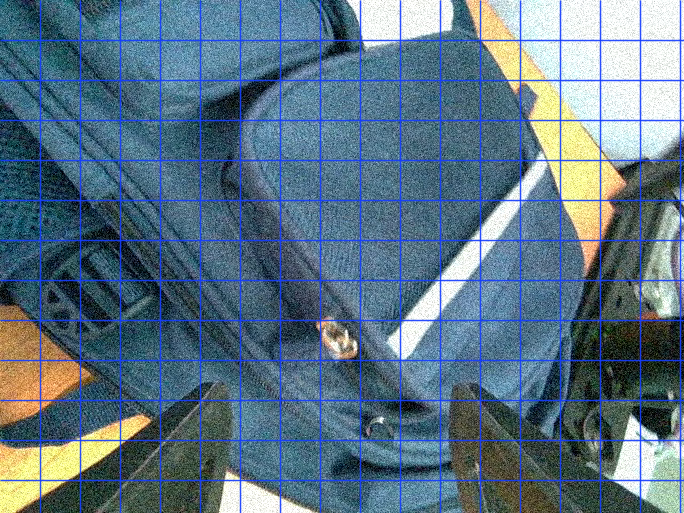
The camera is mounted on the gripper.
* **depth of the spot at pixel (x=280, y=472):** 170 mm.
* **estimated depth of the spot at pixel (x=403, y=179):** 190 mm.
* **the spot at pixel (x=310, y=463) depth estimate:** 176 mm.
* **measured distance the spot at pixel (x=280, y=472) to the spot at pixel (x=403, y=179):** 136 mm.
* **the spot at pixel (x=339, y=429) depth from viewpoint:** 163 mm.
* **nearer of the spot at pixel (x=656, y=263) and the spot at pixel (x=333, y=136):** The spot at pixel (x=333, y=136).
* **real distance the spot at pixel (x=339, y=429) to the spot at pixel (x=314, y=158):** 106 mm.
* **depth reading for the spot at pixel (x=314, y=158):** 164 mm.
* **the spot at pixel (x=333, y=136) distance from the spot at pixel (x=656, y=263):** 489 mm.
